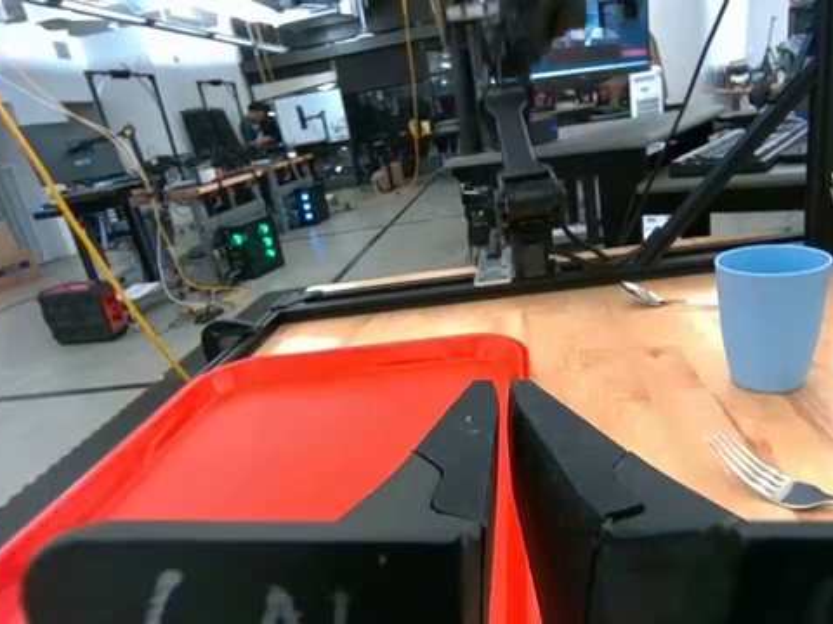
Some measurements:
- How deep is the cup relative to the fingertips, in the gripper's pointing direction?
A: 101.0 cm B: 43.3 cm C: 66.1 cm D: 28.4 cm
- D
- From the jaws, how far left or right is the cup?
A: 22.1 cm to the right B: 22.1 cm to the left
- A
